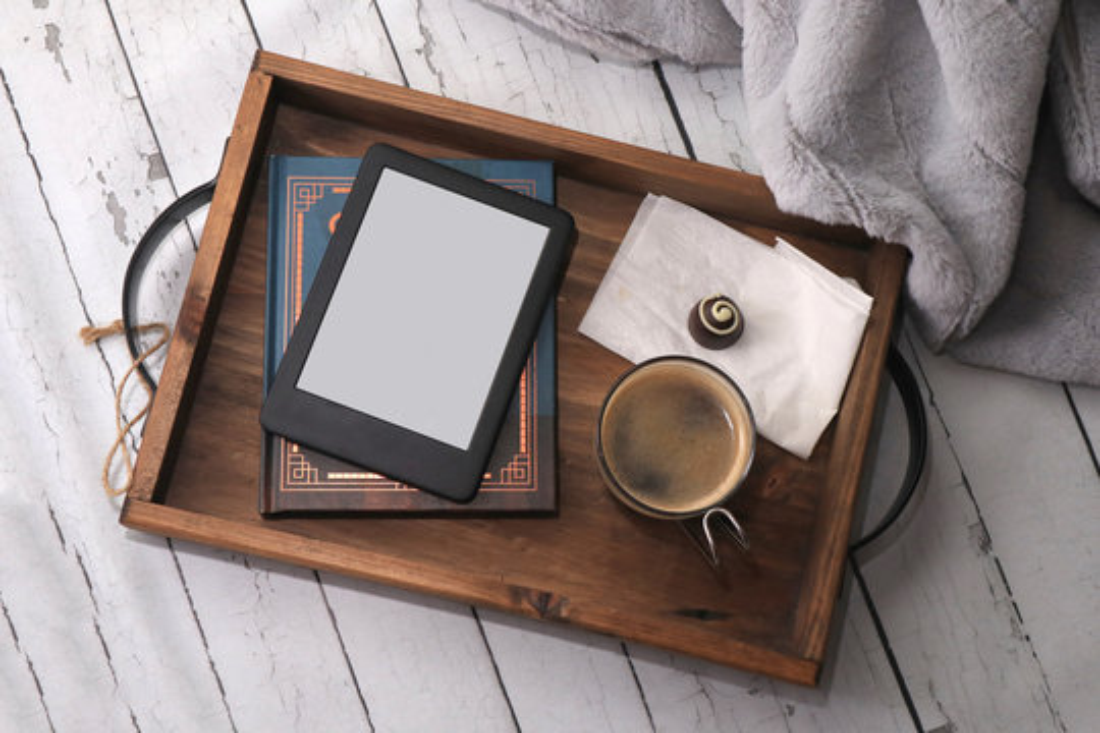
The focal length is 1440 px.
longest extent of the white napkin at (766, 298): 0.144 m.
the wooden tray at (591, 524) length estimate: 0.382 m.
